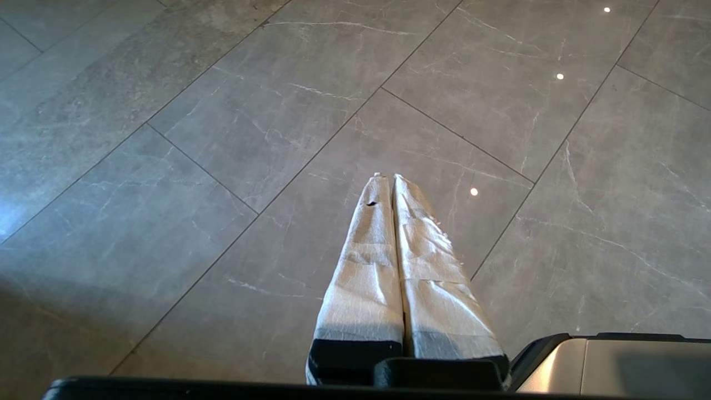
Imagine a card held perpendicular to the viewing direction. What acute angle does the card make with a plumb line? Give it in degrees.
~67 deg
